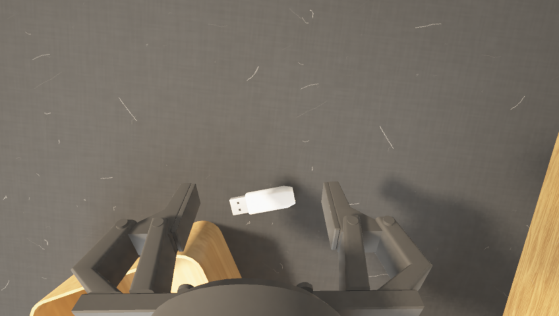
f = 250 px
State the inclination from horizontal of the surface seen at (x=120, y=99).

about 0°

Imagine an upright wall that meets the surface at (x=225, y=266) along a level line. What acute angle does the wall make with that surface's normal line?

about 90°

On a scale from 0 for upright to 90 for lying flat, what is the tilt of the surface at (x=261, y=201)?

about 90°

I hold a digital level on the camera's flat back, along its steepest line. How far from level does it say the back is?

about 10°

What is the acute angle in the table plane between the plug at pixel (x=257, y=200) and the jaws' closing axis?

about 11°

